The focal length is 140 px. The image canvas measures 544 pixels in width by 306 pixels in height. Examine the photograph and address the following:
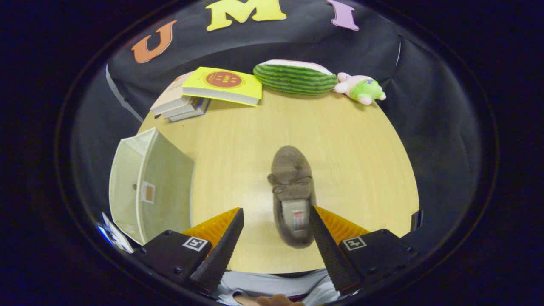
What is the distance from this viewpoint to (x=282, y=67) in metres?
0.35

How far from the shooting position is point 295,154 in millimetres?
262

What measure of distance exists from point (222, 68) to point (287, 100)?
0.42 metres

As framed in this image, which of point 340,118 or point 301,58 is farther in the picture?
point 301,58

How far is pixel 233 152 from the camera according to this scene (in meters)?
0.36

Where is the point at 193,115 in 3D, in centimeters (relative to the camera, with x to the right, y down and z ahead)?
(-31.0, -18.3, 42.7)

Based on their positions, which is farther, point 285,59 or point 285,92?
point 285,59

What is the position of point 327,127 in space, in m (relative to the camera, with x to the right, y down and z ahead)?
(0.155, -0.109, 0.394)

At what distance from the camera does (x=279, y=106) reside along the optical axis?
44.3 centimetres

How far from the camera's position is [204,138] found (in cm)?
38.3

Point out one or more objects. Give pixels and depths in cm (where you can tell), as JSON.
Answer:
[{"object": "brown suede shoe", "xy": [293, 191], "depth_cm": 22.1}, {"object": "cream fabric storage box", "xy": [147, 186]}, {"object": "small pink-and-green plush toy", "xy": [360, 88], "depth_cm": 36.7}, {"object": "round table", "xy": [339, 140], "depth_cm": 36.8}, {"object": "striped watermelon-slice cushion", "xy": [296, 77], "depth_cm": 36.6}]

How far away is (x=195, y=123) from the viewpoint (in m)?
0.42

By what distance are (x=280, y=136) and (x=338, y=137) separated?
6.69 inches

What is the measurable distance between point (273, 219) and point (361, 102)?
0.51 m

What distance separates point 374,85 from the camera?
0.34 m

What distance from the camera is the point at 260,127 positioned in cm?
39.6

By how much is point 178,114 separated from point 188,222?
0.42 metres

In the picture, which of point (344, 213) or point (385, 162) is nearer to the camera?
point (344, 213)
